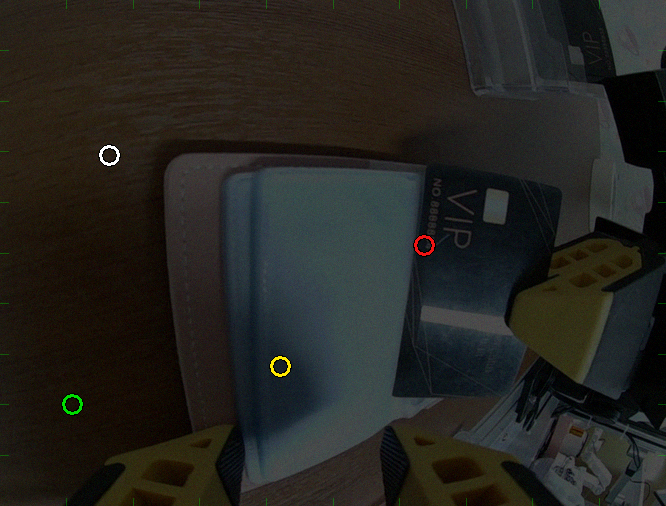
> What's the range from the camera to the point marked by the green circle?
2.5 inches.
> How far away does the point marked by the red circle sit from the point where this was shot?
4.1 inches.
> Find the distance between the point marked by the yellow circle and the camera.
3.4 inches.
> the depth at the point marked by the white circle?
2.4 inches.
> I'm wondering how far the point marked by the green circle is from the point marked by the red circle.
4.3 inches.
